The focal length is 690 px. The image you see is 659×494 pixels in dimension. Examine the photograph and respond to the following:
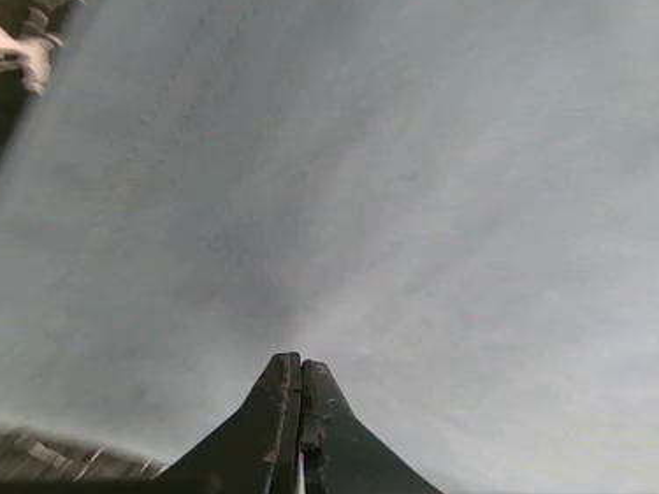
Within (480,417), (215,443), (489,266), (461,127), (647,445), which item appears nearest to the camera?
(215,443)

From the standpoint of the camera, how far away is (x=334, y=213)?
0.16 metres

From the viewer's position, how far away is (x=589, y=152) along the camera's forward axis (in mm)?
178

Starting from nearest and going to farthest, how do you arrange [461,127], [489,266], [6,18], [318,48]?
1. [6,18]
2. [318,48]
3. [461,127]
4. [489,266]

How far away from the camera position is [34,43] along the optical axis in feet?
0.40

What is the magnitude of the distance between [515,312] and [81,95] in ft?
0.42

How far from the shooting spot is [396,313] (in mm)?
178

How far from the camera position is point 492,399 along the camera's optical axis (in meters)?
0.21

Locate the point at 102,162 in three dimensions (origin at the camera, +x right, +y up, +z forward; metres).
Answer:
(-0.044, 0.016, 0.134)

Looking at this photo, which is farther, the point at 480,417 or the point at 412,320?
the point at 480,417

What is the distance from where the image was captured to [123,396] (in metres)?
0.16

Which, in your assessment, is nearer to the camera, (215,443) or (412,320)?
(215,443)

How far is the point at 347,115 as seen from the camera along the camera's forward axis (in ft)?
0.49

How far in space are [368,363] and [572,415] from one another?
0.278ft

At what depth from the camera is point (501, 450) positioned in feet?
0.71

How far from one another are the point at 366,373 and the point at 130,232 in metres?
0.07

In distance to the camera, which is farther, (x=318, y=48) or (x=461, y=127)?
(x=461, y=127)

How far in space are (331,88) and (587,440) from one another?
0.16m

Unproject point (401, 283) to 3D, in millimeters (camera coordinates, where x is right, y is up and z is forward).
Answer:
(18, -10, 174)

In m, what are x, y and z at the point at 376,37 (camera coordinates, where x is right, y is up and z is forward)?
(0.010, 0.043, 0.144)

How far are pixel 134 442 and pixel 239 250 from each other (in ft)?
0.18

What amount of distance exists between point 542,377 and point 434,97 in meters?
0.10

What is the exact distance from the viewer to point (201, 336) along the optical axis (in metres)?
0.16
